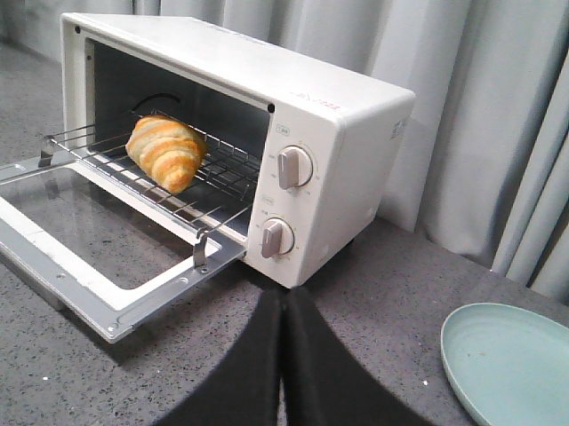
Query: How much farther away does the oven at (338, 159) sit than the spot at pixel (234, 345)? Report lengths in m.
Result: 0.297 meters
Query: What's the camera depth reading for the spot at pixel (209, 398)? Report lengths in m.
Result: 0.067 meters
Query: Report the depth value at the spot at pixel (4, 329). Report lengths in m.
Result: 0.359 meters
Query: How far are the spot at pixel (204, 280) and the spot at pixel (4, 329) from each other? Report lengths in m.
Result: 0.165 meters
